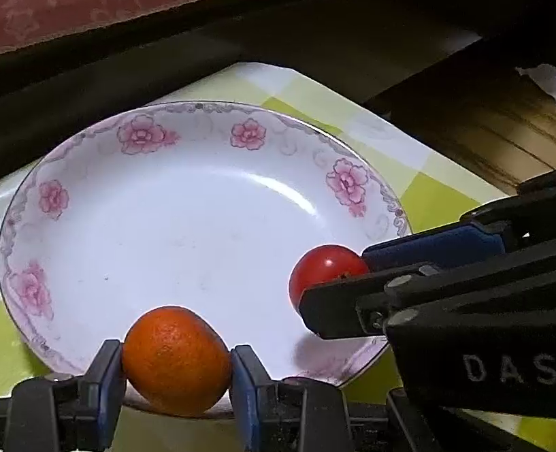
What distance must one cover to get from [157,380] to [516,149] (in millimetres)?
937

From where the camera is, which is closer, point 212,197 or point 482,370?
point 482,370

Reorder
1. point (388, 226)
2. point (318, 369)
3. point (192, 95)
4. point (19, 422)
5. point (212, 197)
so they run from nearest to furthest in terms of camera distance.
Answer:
point (19, 422), point (318, 369), point (388, 226), point (212, 197), point (192, 95)

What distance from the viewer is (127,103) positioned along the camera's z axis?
30.6 centimetres

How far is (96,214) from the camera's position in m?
0.239

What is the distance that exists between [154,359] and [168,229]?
0.416 feet

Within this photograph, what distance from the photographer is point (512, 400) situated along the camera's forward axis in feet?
0.252

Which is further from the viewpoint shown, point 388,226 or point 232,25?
point 232,25

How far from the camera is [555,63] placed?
1.228m

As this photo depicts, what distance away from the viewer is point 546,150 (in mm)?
919

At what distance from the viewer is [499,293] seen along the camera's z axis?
8.4 cm

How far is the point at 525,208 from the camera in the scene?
0.458 feet

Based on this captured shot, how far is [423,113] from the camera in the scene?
3.053 ft

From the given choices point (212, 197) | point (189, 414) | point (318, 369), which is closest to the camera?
point (189, 414)

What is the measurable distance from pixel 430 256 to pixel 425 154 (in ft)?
0.605

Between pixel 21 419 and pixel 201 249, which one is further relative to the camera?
pixel 201 249

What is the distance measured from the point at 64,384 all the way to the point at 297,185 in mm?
188

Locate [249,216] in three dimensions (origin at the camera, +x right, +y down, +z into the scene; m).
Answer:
(-0.014, -0.005, 0.255)

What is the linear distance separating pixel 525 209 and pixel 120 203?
0.619 ft

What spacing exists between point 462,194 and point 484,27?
0.674 m

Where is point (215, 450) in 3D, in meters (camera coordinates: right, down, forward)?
(-0.021, 0.085, 0.177)

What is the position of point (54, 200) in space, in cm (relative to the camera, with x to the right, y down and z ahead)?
(-10.7, -1.3, 22.6)

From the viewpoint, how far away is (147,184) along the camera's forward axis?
0.850 feet
